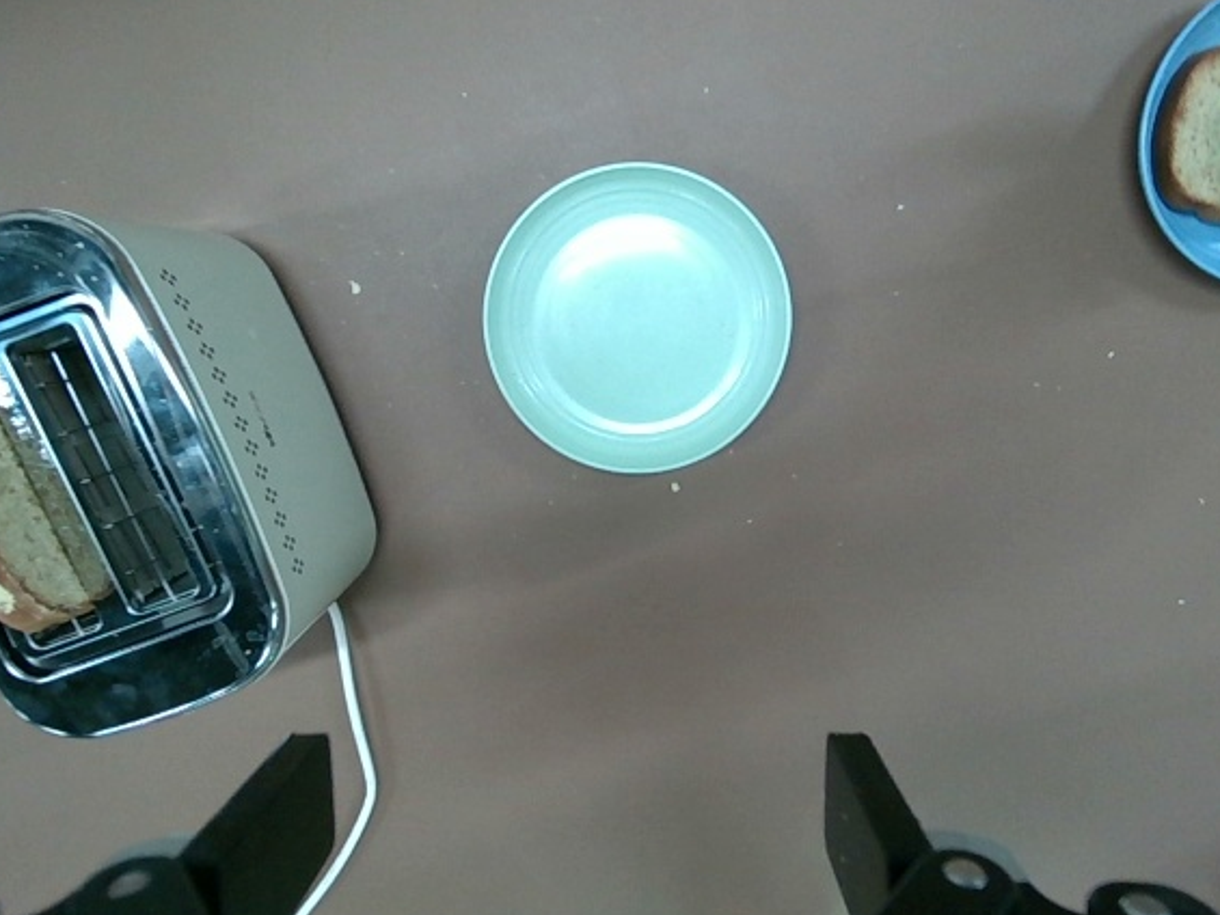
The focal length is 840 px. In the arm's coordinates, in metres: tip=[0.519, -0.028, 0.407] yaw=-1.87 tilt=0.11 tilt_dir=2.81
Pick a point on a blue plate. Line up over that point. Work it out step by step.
Blue plate: pixel (635, 296)
Going straight down, the gripper lands at: (622, 409)
Error right in the image ≈ 0.010 m
Error up in the image ≈ 0.075 m
Image right, in the arm's axes = (cos(yaw), sin(yaw)) = (cos(-1.87), sin(-1.87)) = (-0.295, -0.956)
Image up, in the arm's axes = (-sin(yaw), cos(yaw)) = (0.956, -0.295)
Move = error right * image right + error up * image up = 0.010 * (-0.295, -0.956) + 0.075 * (0.956, -0.295) = (0.069, -0.032) m
Target = tip + move = (0.519, -0.028) + (0.069, -0.032) = (0.588, -0.060) m
Length of the move = sqrt(0.069^2 + (-0.032)^2) = 0.076 m
Lined up already (within 0.02 m)? 0.076 >= 0.02, so no
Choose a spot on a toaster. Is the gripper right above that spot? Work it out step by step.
Toaster: pixel (141, 359)
Going straight down, the gripper lands at: (622, 409)
Error right in the image ≈ -0.216 m
Error up in the image ≈ 0.057 m
Image right, in the arm's axes = (cos(yaw), sin(yaw)) = (cos(-1.87), sin(-1.87)) = (-0.295, -0.956)
Image up, in the arm's axes = (-sin(yaw), cos(yaw)) = (0.956, -0.295)
Move = error right * image right + error up * image up = -0.216 * (-0.295, -0.956) + 0.057 * (0.956, -0.295) = (0.118, 0.190) m
Target = tip + move = (0.519, -0.028) + (0.118, 0.190) = (0.637, 0.162) m
Length of the move = sqrt(0.118^2 + 0.190^2) = 0.224 m
Lined up (within 0.02 m)? 0.224 >= 0.02, so no
